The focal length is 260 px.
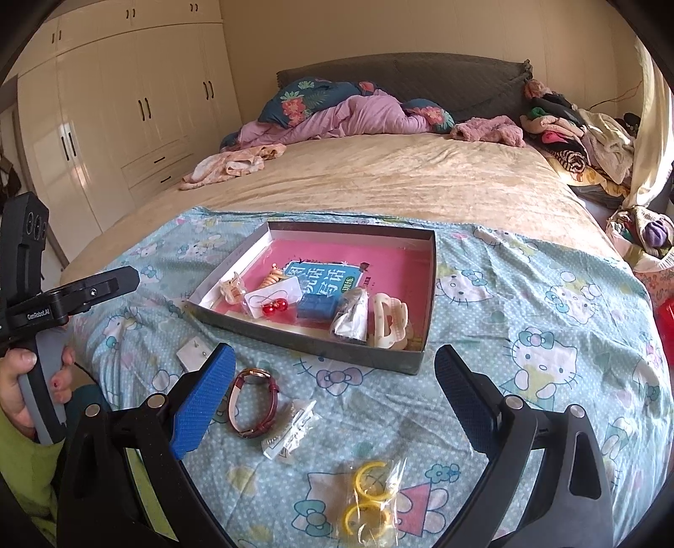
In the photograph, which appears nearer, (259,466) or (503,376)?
(259,466)

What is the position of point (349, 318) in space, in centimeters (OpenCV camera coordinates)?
(1.6, 4.4, 27.1)

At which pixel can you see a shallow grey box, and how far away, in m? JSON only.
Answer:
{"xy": [311, 337], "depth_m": 0.247}

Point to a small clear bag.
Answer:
(290, 429)

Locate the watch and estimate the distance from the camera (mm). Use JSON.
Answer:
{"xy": [253, 401], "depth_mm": 240}

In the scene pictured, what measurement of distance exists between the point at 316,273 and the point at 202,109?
2724mm

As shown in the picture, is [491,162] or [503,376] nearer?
[503,376]

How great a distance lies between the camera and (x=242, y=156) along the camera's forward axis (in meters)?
1.083

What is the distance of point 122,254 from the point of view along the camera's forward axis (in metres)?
0.560

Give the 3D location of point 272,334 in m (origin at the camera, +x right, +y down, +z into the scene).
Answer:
(-0.068, 0.062, 0.269)

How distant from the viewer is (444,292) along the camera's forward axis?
1.051 feet

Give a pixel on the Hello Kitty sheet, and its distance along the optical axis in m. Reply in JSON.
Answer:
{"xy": [527, 337], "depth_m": 0.229}

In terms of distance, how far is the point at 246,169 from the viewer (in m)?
1.009

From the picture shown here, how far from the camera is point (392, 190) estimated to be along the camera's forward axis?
0.615 meters

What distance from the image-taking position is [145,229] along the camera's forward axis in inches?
28.47

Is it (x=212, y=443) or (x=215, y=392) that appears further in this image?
(x=212, y=443)

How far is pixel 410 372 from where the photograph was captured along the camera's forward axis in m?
0.239

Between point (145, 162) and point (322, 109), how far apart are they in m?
1.636

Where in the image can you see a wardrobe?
(105, 106)

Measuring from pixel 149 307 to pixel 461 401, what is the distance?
1.494 ft

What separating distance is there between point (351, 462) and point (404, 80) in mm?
2124

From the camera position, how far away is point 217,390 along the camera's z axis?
0.090 m
